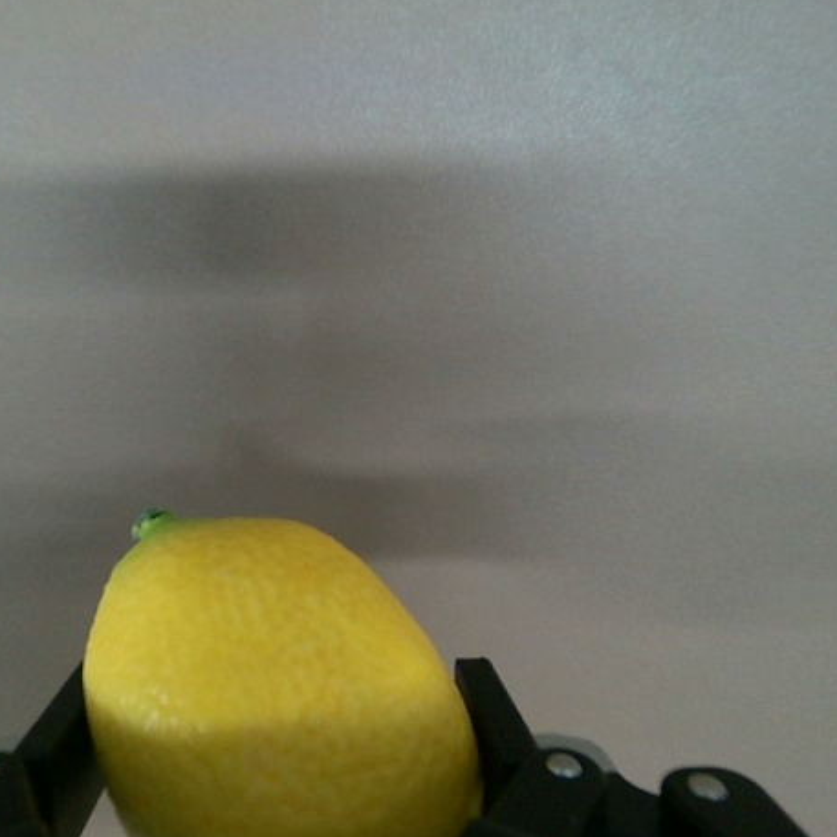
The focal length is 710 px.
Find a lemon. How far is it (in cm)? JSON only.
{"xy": [277, 709], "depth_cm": 11.2}
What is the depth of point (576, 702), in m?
0.249
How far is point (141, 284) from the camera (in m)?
0.217
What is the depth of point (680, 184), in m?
0.190
